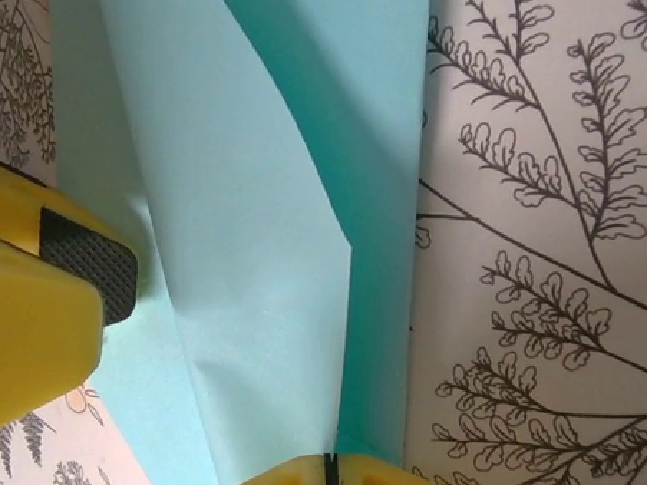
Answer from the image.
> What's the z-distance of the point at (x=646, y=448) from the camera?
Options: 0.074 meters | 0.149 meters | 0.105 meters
0.074 meters
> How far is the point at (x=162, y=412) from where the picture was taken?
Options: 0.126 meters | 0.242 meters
0.126 meters
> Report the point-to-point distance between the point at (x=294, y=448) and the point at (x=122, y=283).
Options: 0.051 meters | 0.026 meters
0.051 meters
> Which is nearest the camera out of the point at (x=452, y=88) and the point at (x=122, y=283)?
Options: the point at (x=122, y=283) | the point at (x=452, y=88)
the point at (x=452, y=88)
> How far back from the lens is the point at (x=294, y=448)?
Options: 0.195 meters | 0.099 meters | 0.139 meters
0.099 meters
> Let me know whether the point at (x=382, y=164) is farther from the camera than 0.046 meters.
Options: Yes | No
Yes
